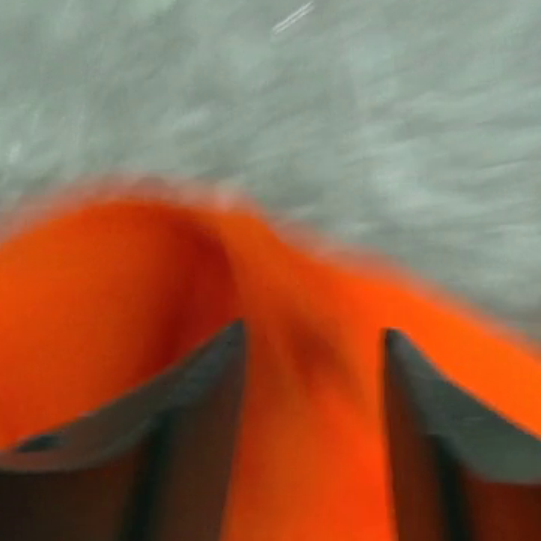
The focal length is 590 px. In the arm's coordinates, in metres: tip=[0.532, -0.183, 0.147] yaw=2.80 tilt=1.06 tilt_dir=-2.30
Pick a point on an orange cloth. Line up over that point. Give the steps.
Orange cloth: at (17, 322)
Where the gripper would land: (159, 324)
Offset right in the picture ≈ -0.059 m
Offset up in the picture ≈ 0.002 m
Picture right, in the arm's axes = (cos(yaw), sin(yaw)) = (cos(2.80), sin(2.80)) = (-0.942, 0.335)
Picture up, in the arm's axes = (-sin(yaw), cos(yaw)) = (-0.335, -0.942)
Move = offset right × picture right + offset up × picture up = -0.059 × (-0.942, 0.335) + 0.002 × (-0.335, -0.942) = (0.055, -0.022) m
Goal = tip + move = (0.532, -0.183) + (0.055, -0.022) = (0.587, -0.205) m
Distance to move = √(0.055² + (-0.022)²) = 0.059 m
Lined up before the move (within 0.02 m)? 0.059 ≥ 0.02, so no
